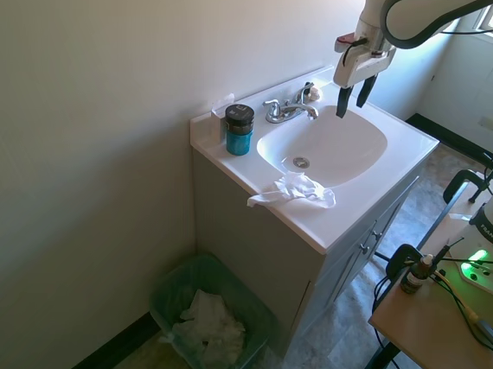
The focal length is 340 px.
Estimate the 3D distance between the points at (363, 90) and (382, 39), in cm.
17.4
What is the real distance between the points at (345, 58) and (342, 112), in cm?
15.6
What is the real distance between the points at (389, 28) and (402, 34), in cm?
2.5
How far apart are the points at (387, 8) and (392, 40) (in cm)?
5.3
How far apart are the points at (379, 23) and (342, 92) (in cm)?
16.4
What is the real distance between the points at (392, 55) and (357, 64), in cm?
15.4
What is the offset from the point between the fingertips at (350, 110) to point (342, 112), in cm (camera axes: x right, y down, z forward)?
-2.7, 1.3, -4.1
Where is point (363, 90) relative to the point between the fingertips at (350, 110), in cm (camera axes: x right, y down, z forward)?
3.2, -4.9, -0.3
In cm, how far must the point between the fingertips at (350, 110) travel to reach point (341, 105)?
6.0
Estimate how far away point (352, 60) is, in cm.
70.0
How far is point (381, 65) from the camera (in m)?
0.81
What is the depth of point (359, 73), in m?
0.75
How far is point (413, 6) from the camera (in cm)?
55.6
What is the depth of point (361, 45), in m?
0.71
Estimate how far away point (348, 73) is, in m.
0.71
